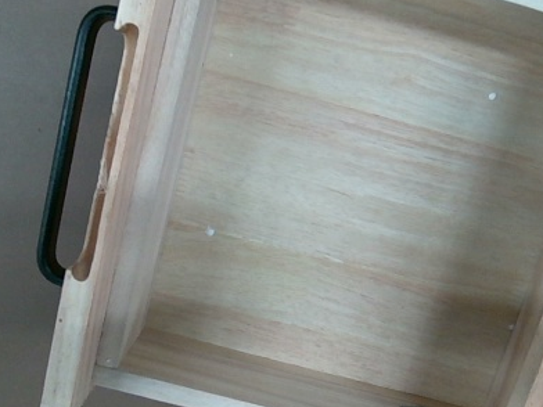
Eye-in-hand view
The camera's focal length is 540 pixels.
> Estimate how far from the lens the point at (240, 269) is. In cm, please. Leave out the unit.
38.3
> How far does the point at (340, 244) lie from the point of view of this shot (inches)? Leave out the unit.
15.0
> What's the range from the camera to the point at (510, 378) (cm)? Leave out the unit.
37.7
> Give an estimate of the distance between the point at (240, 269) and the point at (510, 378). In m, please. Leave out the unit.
0.209
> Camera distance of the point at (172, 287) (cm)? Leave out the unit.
38.5
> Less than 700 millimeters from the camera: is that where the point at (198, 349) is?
yes
